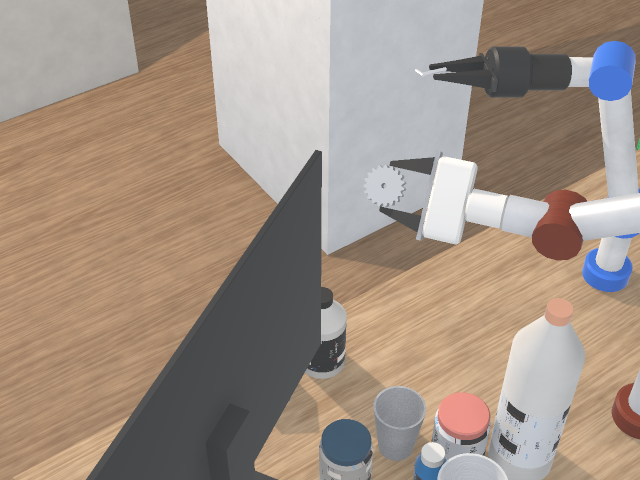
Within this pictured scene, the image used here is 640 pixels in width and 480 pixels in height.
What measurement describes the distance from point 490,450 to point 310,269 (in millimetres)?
370

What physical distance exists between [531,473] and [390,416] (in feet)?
0.665

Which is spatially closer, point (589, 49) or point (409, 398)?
point (409, 398)

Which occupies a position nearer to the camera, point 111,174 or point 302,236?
point 302,236

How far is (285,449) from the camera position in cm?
133.6

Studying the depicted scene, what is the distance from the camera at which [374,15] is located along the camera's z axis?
2152mm

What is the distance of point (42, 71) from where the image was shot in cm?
298.2

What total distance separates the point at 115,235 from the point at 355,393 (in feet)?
4.621

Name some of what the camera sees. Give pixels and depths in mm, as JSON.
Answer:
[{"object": "gear", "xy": [378, 189], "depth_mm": 1253}, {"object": "jar", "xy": [345, 451], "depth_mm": 1209}]

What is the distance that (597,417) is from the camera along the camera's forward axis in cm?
137.6

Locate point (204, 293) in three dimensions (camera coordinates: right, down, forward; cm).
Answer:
(-30.0, 13.9, 249.6)

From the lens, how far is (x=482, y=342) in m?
1.473

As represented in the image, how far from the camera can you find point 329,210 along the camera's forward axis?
8.136ft

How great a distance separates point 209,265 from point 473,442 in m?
1.426

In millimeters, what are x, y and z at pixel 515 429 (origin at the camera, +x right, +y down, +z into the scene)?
(249, 242, 1224)

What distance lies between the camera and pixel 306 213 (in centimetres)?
111.6

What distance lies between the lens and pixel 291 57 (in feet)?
7.553

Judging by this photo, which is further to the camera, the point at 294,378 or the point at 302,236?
the point at 294,378
